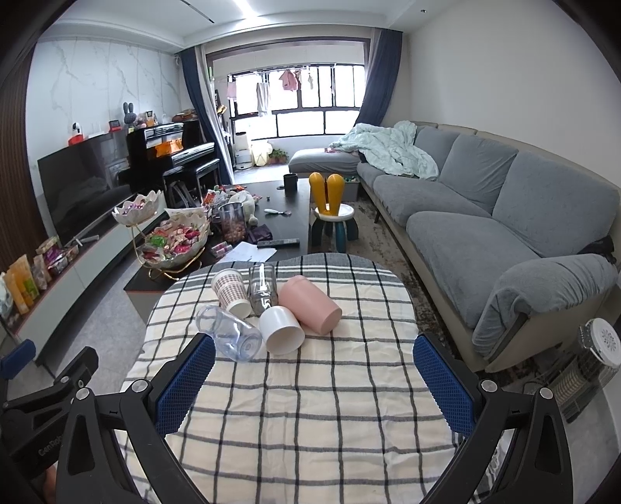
Determine the physical width of the white cup seen at 283,335.
=> 6.2 cm or so.
Which one's further back, the checked cloth or the white cup seen at 283,335?
=> It would be the white cup.
distance from camera to the pink cup seen at 311,307?
=> The pink cup seen at 311,307 sits about 40.5 cm away.
